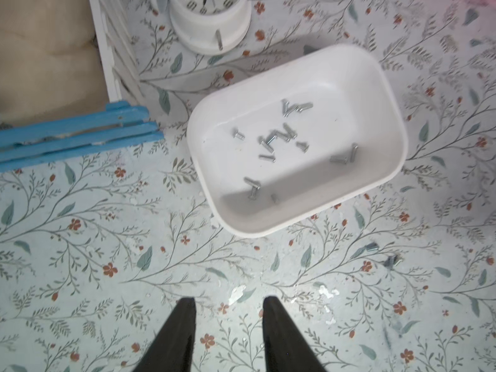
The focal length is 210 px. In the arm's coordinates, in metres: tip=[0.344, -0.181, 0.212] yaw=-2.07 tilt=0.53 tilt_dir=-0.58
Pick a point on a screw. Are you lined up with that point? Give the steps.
Screw: pixel (248, 180)
Going straight down, the gripper lands at: (228, 235)
Error right in the picture ≈ 0.029 m
Error up in the picture ≈ 0.073 m
Picture right, in the arm's axes = (cos(yaw), sin(yaw)) = (cos(-2.07), sin(-2.07)) = (-0.479, -0.878)
Picture up, in the arm's axes = (-sin(yaw), cos(yaw)) = (0.878, -0.479)
Move = error right × picture right + error up × picture up = 0.029 × (-0.479, -0.878) + 0.073 × (0.878, -0.479) = (0.050, -0.060) m
Target = tip + move = (0.344, -0.181) + (0.050, -0.060) = (0.394, -0.241) m
Length of the move = √(0.050² + (-0.060)²) = 0.078 m
Lined up (within 0.02 m)? 0.078 ≥ 0.02, so no
